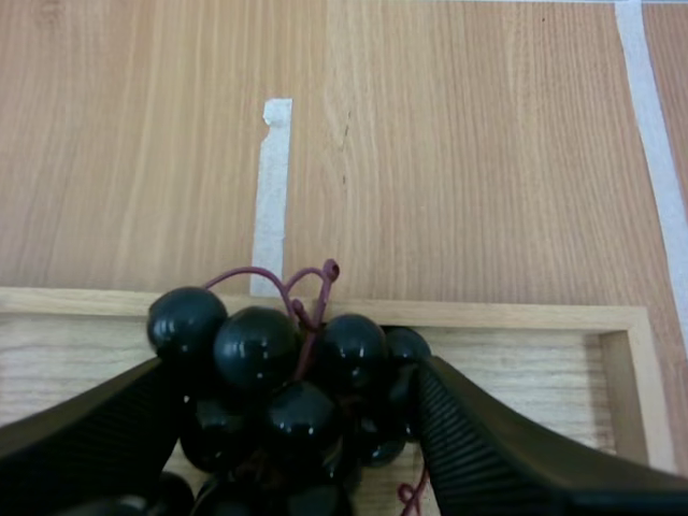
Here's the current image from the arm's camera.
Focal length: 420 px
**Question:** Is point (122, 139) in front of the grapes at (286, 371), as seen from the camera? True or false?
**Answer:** false

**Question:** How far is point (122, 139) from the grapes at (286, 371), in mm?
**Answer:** roughly 136 mm

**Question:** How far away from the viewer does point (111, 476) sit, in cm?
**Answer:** roughly 8.2 cm

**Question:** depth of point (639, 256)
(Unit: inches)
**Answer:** roughly 6.4 in

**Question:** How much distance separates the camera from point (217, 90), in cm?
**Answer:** roughly 18.1 cm

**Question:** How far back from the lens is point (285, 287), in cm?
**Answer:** roughly 15.6 cm

